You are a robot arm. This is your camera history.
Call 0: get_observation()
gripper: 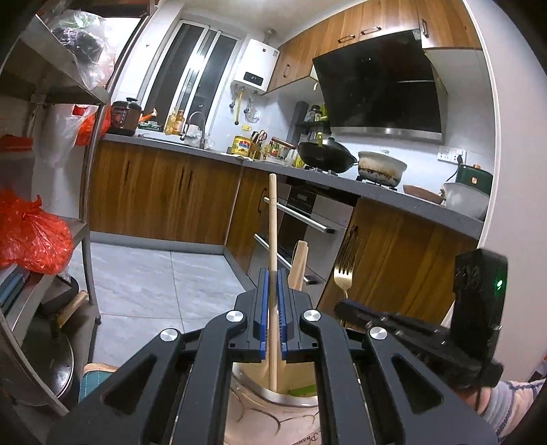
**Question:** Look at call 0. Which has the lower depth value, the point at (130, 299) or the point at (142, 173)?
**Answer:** The point at (130, 299).

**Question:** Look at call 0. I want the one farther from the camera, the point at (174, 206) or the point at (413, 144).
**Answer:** The point at (174, 206).

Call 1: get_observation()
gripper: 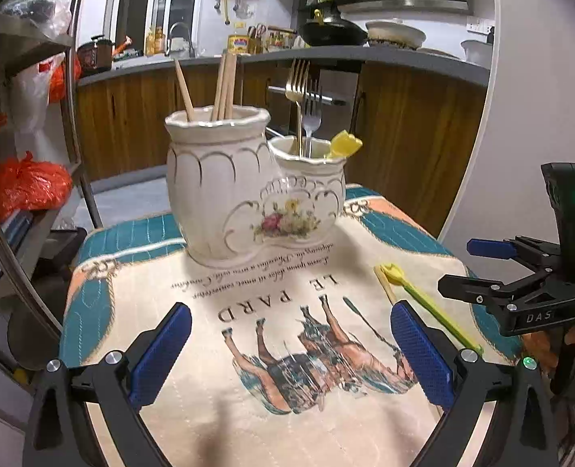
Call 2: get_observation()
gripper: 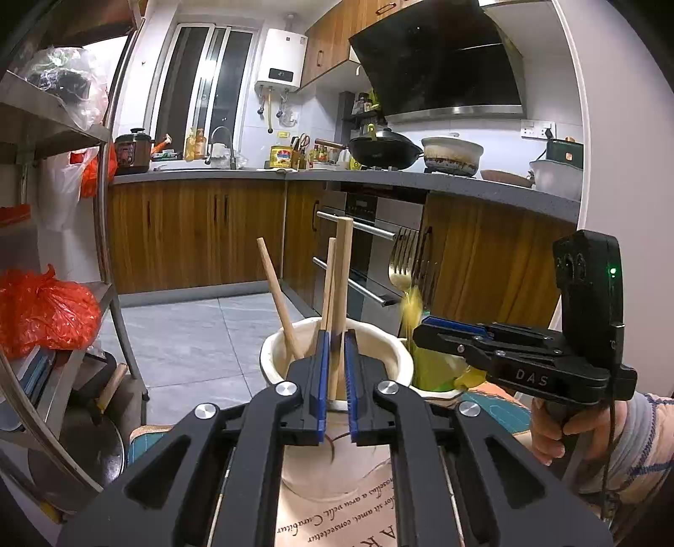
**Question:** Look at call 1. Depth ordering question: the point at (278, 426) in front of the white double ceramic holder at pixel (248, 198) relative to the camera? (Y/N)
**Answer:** Y.

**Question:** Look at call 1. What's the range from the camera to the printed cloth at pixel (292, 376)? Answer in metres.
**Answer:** 0.15 m.

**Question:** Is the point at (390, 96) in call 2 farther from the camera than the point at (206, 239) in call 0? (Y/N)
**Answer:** N.

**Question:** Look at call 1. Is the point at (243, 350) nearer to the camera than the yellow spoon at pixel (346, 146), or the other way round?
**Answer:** The point at (243, 350).

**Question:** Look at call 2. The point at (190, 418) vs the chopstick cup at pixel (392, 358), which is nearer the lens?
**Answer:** The point at (190, 418).

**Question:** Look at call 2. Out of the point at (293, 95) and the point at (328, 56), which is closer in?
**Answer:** The point at (328, 56).

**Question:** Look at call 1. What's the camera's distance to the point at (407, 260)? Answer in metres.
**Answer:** 0.26 m.

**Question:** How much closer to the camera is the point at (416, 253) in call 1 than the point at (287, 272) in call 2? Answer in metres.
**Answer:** 1.33 m.

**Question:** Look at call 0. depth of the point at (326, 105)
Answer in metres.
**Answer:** 1.34 m.

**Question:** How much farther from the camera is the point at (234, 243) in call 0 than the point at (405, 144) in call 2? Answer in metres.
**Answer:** 0.51 m.

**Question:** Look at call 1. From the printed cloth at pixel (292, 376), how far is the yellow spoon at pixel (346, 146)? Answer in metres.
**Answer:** 0.18 m.

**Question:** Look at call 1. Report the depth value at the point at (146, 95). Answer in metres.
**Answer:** 1.13 m.

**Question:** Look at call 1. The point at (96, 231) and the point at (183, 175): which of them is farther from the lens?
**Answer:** The point at (96, 231).

